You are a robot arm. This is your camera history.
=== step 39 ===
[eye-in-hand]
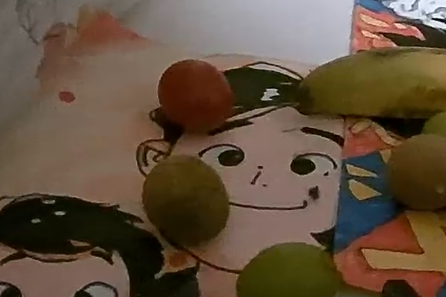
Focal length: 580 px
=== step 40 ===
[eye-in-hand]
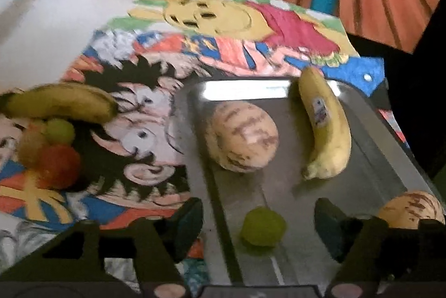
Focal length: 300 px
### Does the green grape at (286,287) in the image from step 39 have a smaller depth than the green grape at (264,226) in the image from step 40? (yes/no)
yes

